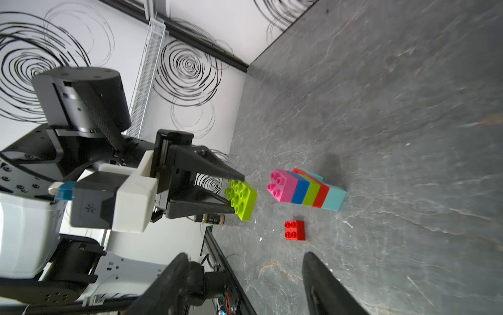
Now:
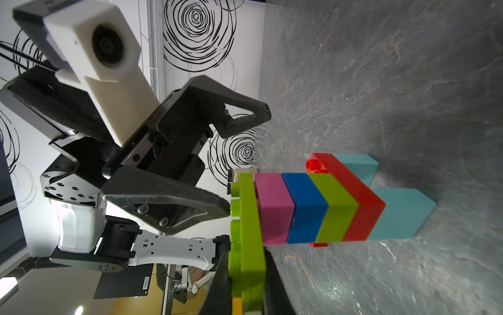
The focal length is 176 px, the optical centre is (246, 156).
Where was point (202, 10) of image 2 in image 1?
[195, 61]
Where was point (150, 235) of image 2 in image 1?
[116, 258]
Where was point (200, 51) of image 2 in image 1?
[187, 90]
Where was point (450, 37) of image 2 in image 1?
[367, 120]
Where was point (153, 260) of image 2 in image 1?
[115, 288]
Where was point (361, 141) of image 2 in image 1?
[328, 166]
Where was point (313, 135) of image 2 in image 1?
[292, 165]
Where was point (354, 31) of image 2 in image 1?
[322, 108]
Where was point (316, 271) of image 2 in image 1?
[295, 264]
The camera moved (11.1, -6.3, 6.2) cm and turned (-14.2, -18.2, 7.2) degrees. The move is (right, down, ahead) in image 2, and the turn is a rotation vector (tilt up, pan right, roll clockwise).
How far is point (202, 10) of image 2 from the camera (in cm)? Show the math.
Same point in image 1: (195, 61)
Lens distortion: small, but non-square pixels can throw off triangulation
Depth ≈ 63.4 cm
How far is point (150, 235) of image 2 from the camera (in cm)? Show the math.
Same point in image 1: (116, 258)
Lens distortion: small, but non-square pixels can throw off triangulation
Depth ≈ 43.2 cm
